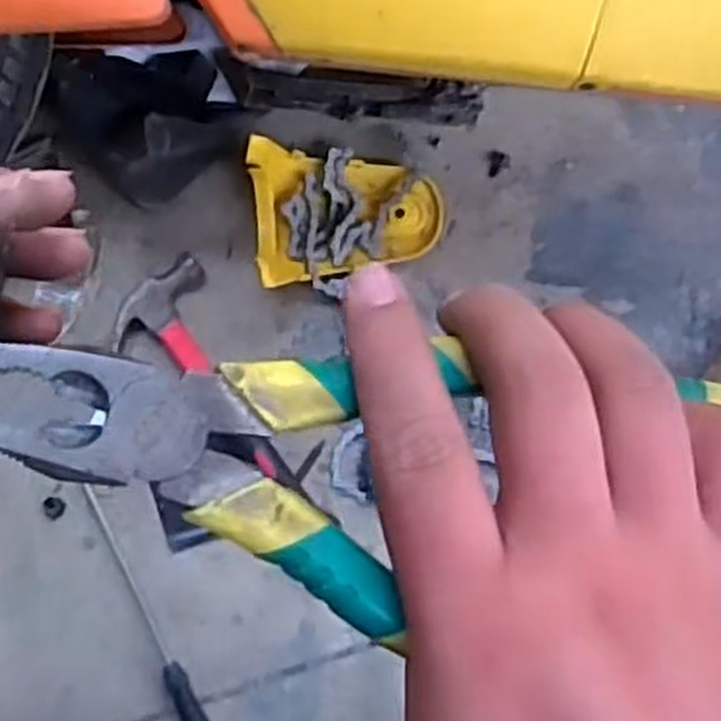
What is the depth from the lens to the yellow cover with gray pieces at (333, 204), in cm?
76.4
